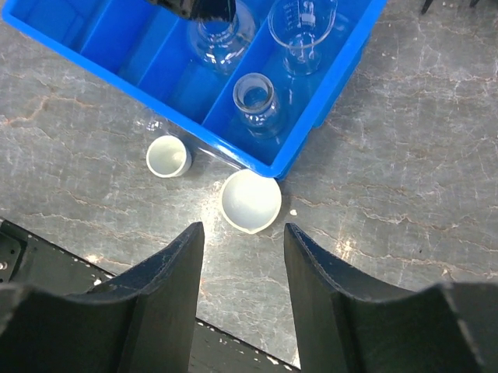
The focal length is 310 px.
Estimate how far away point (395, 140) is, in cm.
31.2
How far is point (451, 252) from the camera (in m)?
0.29
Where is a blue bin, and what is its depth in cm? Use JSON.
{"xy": [130, 42], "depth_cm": 36.2}
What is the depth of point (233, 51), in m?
0.30
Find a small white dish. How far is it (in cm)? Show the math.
Location: (250, 196)
Endpoints: (221, 191), (278, 212)
Apparent size = sqrt((278 - 221)^2 + (212 - 191)^2) = 61 px
Real size: about 6.3 cm
Depth = focal length * real size / apparent size = 310 * 6.3 / 61 = 32.0 cm
